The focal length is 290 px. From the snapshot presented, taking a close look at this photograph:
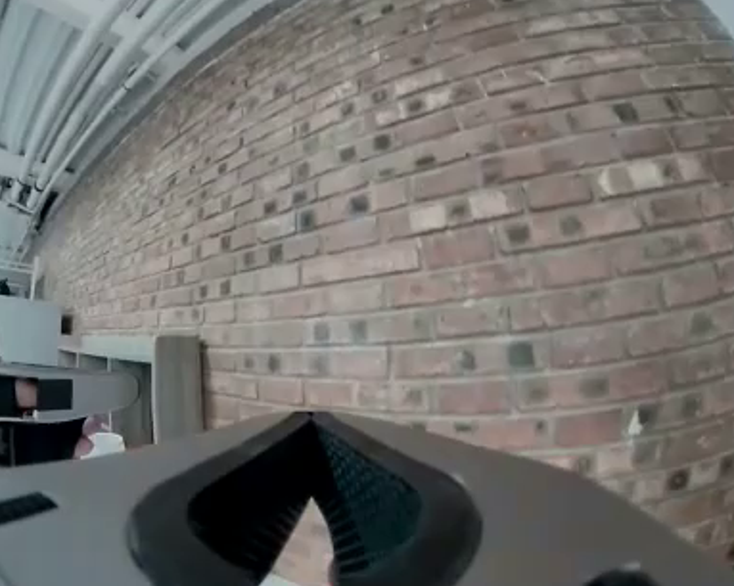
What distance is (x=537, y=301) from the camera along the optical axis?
418mm

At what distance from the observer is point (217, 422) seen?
23.92 inches

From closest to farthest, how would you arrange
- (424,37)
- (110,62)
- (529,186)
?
(529,186) < (424,37) < (110,62)

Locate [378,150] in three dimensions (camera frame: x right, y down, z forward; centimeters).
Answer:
(2.9, -27.8, 53.4)

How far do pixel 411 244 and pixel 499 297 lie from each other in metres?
0.165

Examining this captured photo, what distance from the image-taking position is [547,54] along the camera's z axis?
42.6cm

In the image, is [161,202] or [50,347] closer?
[161,202]

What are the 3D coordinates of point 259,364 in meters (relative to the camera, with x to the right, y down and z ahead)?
(-0.223, 0.156, 0.580)

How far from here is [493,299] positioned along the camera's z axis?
0.441 metres

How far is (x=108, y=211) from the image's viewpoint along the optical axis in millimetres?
1007

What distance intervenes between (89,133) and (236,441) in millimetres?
1979

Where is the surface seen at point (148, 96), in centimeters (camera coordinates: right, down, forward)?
(-108.4, -101.7, 102.6)

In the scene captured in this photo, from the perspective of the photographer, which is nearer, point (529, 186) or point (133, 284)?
point (529, 186)

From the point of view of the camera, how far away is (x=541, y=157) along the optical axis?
16.90 inches

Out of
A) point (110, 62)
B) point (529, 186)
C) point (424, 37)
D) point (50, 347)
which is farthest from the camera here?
point (50, 347)

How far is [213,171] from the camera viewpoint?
716 millimetres

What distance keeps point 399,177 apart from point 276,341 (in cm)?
40.4

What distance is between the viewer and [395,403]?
18.72 inches

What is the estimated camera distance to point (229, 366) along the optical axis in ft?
2.009

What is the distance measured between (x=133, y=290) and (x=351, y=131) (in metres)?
0.904

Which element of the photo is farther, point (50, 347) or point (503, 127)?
point (50, 347)

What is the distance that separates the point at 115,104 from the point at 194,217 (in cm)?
102.7

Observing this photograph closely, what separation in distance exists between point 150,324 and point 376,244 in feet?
2.483
